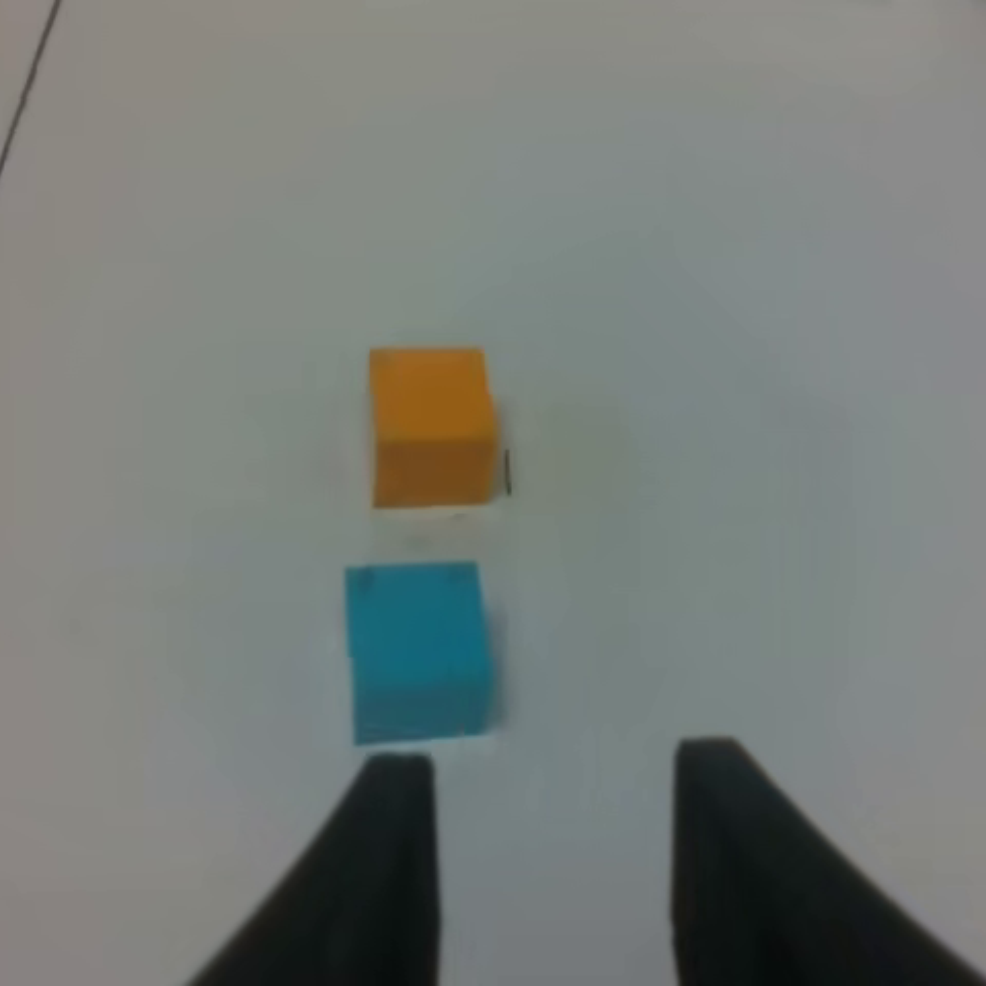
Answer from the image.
the blue cube seen at (422, 662) width = 40 millimetres
the blue cube seen at (422, 662) range from camera = 359 millimetres
width of the orange cube seen at (436, 415) in scene = 40 millimetres
